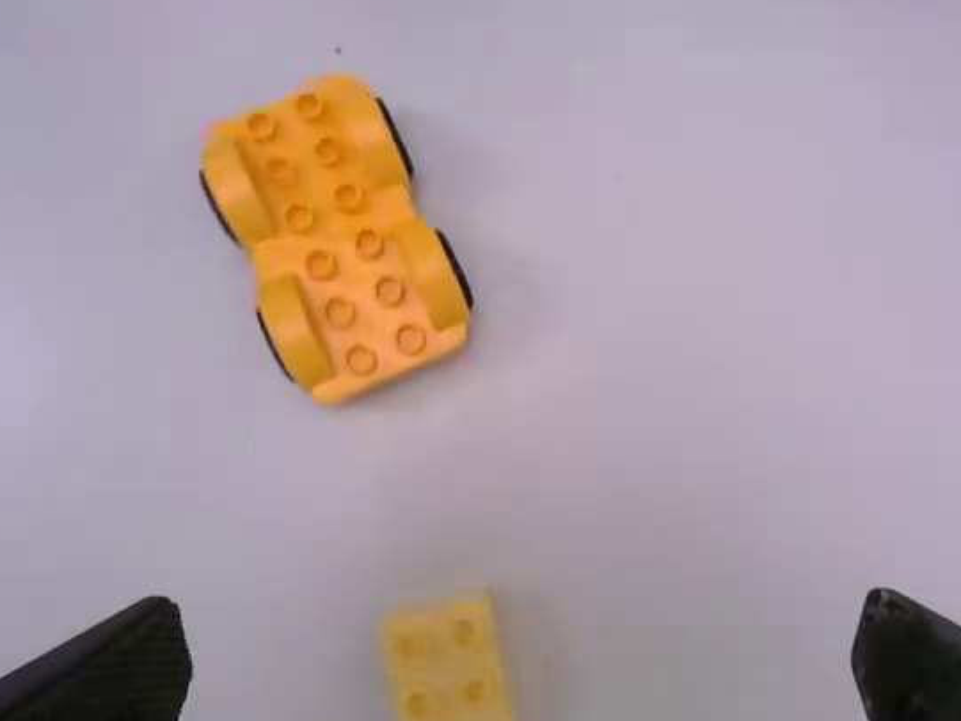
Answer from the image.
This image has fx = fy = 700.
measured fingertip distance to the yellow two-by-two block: 11.3 cm
